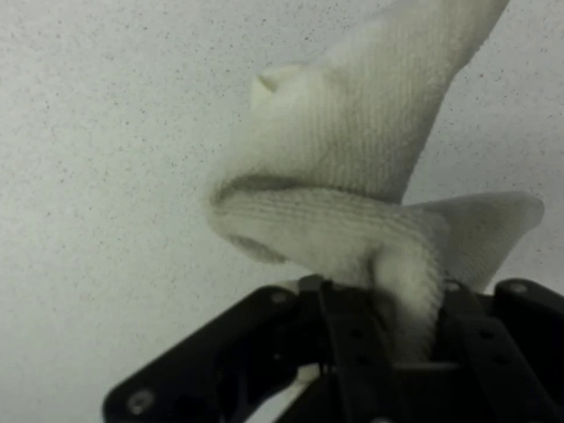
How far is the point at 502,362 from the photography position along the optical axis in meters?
0.09

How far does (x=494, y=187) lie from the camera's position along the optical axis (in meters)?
0.39

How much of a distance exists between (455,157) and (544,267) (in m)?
0.16

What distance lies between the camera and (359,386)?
0.265 ft

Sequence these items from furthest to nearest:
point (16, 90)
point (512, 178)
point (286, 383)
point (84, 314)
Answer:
point (84, 314) > point (512, 178) > point (16, 90) > point (286, 383)

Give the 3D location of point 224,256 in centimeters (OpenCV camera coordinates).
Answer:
(-5.6, 4.3, 41.3)

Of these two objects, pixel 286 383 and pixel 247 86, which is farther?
pixel 247 86

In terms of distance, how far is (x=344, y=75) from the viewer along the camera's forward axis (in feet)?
0.43

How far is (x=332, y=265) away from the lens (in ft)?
0.44

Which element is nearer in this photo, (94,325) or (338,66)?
(338,66)

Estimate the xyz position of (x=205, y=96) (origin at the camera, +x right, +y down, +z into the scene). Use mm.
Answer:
(-62, -92, 345)

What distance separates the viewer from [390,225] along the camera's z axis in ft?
0.41

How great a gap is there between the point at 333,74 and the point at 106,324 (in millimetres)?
405

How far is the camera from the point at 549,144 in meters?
0.37

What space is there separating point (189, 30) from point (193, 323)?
0.28 m

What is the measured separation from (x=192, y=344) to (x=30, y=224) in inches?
14.02

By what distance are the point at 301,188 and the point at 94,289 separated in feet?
1.17

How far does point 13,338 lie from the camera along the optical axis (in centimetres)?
44.9

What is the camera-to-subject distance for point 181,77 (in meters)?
0.34

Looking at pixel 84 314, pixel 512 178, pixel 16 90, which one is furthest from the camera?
pixel 84 314

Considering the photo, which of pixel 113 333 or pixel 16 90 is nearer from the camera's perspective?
pixel 16 90

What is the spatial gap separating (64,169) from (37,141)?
3.0 centimetres

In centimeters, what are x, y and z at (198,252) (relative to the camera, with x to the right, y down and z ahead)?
(-8.0, 4.0, 41.0)
